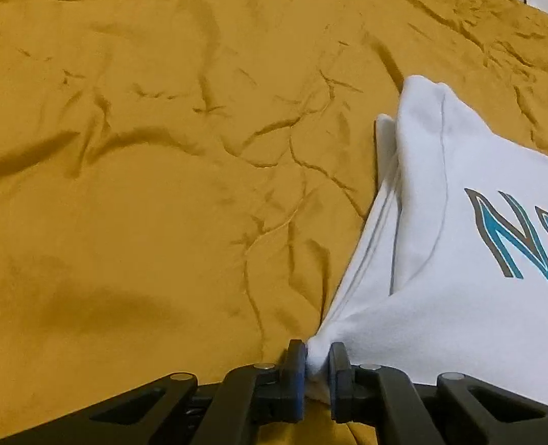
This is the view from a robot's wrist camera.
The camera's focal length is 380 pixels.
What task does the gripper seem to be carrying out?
Folding or handling laundry
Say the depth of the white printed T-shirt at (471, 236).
7.8 inches
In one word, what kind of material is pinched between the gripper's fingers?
Fabric
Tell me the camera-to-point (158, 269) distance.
5.8 inches
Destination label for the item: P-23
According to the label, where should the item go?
The item should go to P-23.
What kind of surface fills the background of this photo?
It is a wrinkled, mustard-yellow cloth.
